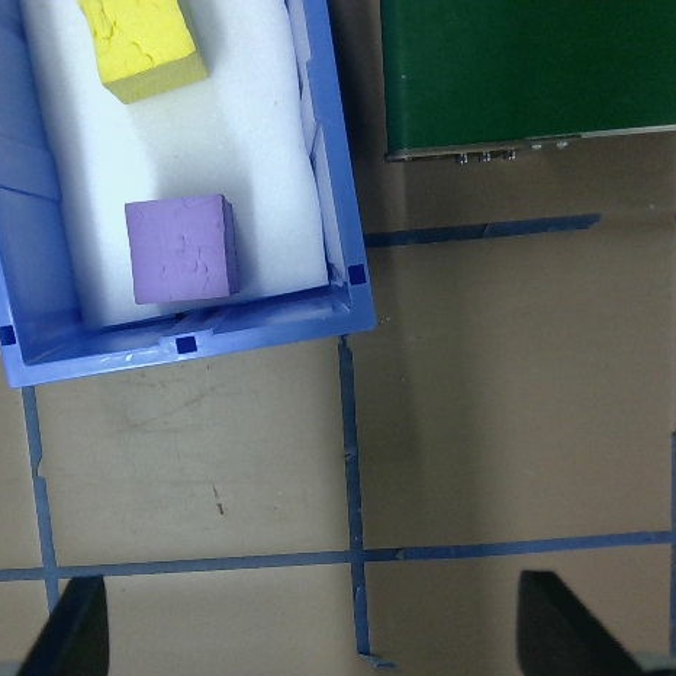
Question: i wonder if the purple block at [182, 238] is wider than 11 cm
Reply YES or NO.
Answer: NO

